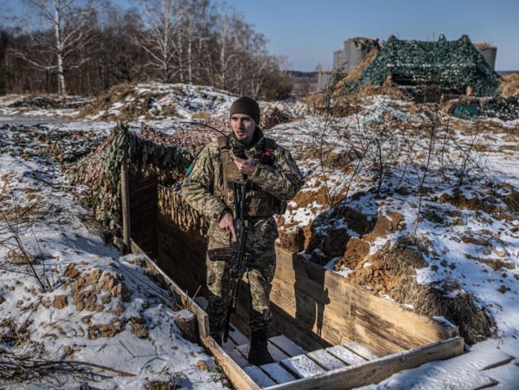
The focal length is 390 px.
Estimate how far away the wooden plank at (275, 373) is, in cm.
294.8
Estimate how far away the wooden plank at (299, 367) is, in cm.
303.5
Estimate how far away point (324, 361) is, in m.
3.139
